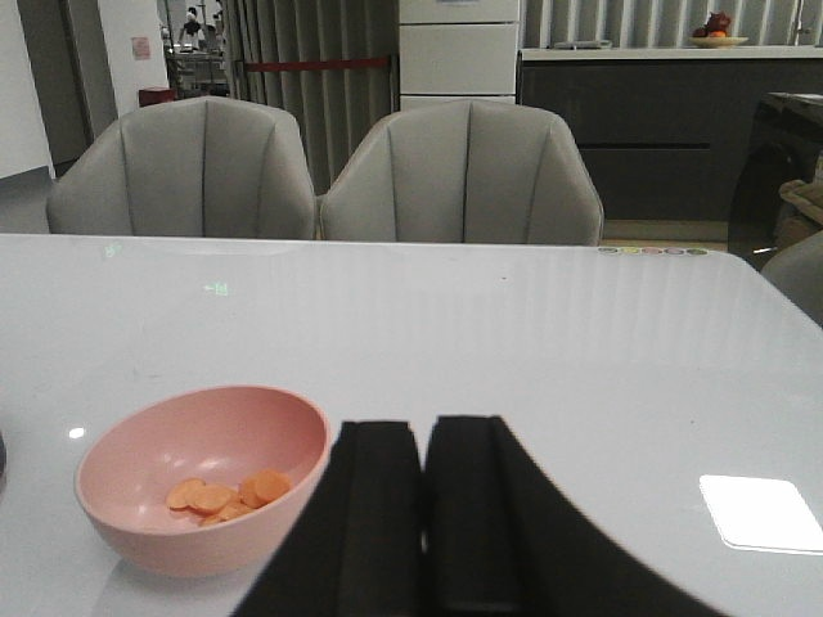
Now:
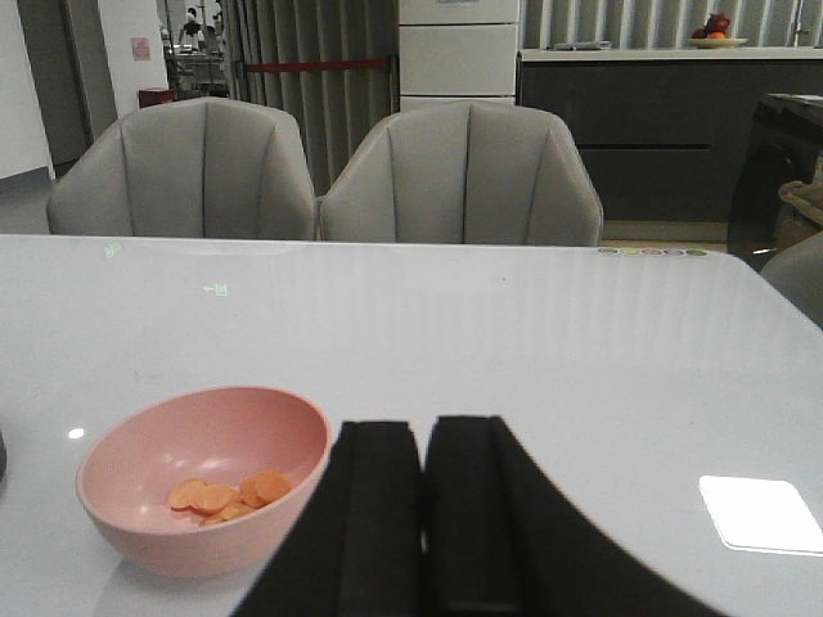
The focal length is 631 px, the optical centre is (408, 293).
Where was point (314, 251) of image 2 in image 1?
[314, 250]
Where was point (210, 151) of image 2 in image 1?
[210, 150]
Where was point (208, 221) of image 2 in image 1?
[208, 220]
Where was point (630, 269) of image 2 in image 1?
[631, 268]
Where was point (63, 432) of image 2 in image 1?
[63, 432]
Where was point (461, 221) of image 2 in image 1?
[461, 220]
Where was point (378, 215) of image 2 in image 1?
[378, 214]
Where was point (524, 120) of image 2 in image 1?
[524, 119]
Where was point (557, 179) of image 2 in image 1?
[557, 178]
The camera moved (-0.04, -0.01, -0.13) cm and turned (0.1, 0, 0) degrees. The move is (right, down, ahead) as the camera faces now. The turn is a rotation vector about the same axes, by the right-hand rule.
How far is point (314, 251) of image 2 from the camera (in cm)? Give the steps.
Match in image 1: (314, 250)
Lens distortion: small
Corrected for the turn = (314, 250) rotated by (-0.1, 0, 0) degrees = (314, 251)
Parallax in x = 314 − 314 = 0 px, too small to triangulate
Depth ≈ 87.5 cm
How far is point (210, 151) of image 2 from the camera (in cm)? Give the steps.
Match in image 1: (210, 150)
Lens distortion: small
Corrected for the turn = (210, 150) rotated by (-0.1, 0, 0) degrees = (210, 151)
Parallax in x = 210 − 210 = 0 px, too small to triangulate
Depth ≈ 122.7 cm
